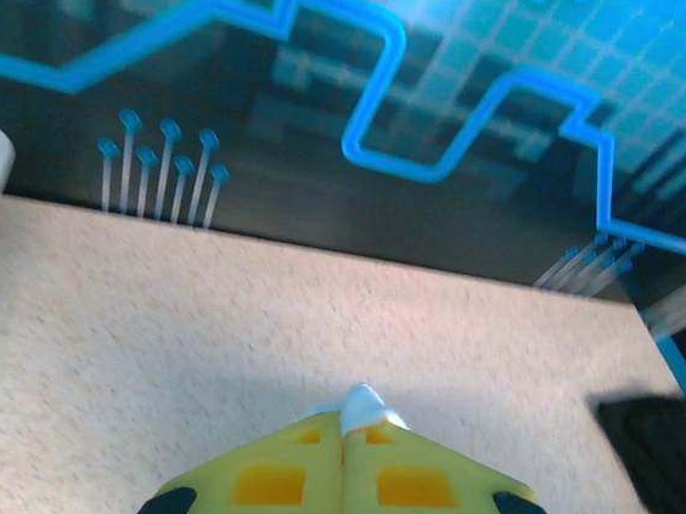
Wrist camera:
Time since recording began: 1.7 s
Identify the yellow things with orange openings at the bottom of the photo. gripper fingers
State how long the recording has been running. 1.7 s
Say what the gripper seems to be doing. holding something pale between its fingers
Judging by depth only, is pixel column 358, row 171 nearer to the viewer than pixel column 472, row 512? no
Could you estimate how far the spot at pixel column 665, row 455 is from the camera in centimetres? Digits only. 55.3
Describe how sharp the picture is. somewhat blurry
